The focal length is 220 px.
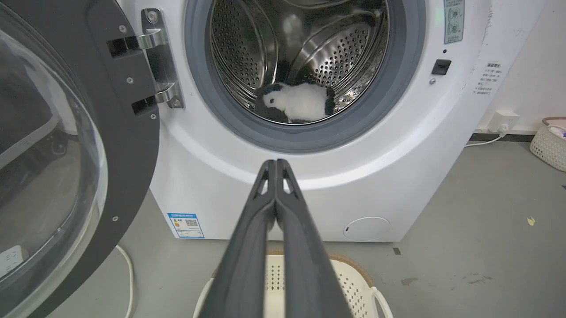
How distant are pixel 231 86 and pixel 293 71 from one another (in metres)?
0.258

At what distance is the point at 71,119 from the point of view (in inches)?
8.82

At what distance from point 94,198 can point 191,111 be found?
19.8 centimetres

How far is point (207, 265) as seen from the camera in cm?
55.3

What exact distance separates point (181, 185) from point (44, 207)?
0.710 ft

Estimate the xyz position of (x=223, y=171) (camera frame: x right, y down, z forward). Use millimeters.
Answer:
(-109, 36, 426)

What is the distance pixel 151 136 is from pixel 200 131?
0.092 meters

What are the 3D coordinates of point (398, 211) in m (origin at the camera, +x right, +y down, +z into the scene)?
(0.274, 0.135, 0.490)

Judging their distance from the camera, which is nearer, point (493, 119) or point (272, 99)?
point (272, 99)

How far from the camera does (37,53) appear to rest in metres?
0.189

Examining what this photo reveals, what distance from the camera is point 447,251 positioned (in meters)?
0.583

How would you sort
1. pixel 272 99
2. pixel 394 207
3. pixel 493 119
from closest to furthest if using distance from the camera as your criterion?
pixel 394 207 < pixel 272 99 < pixel 493 119

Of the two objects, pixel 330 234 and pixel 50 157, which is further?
pixel 330 234

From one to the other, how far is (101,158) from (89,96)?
0.258 feet

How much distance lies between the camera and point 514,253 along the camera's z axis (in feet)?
1.872

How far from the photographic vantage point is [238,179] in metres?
0.437

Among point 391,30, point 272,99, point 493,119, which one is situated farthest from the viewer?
point 493,119

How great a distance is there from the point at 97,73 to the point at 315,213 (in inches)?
17.75

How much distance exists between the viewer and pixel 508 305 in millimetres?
468

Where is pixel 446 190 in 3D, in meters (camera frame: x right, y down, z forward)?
(0.608, 0.136, 0.760)

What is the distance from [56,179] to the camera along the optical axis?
24.8 cm

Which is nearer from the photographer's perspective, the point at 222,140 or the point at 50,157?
the point at 50,157

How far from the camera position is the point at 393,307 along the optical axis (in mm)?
479
